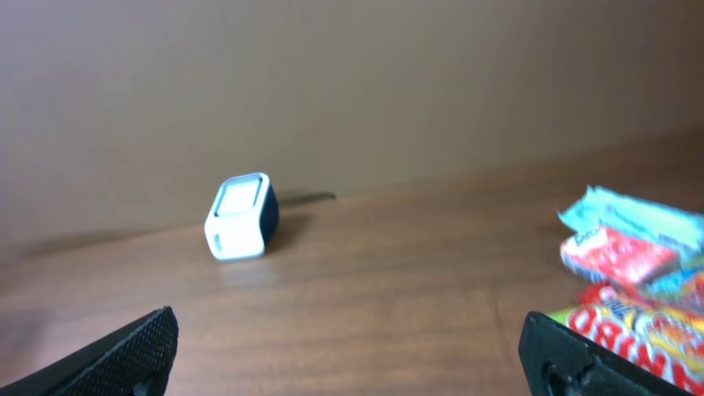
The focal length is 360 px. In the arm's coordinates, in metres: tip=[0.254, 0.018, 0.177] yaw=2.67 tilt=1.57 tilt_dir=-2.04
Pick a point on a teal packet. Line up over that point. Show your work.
Teal packet: pixel (661, 224)
Spot straight below the gripper: below the image
Gap right in the image ≈ 0.269 m
Gap up in the image ≈ 0.230 m
Image right, in the arm's axes = (cos(yaw), sin(yaw)) = (cos(2.67), sin(2.67)) = (-0.891, 0.454)
Image up, in the arm's axes = (-sin(yaw), cos(yaw)) = (-0.454, -0.891)
Move = gap right · image right + gap up · image up = 0.269 · (-0.891, 0.454) + 0.230 · (-0.454, -0.891) = (-0.344, -0.083) m
New position = tip + move = (0.254, 0.018) + (-0.344, -0.083) = (-0.090, -0.065) m
Distance to move = √((-0.344)² + (-0.083)²) = 0.354 m
Lined up already (within 0.02 m)? 0.354 ≥ 0.02, so no
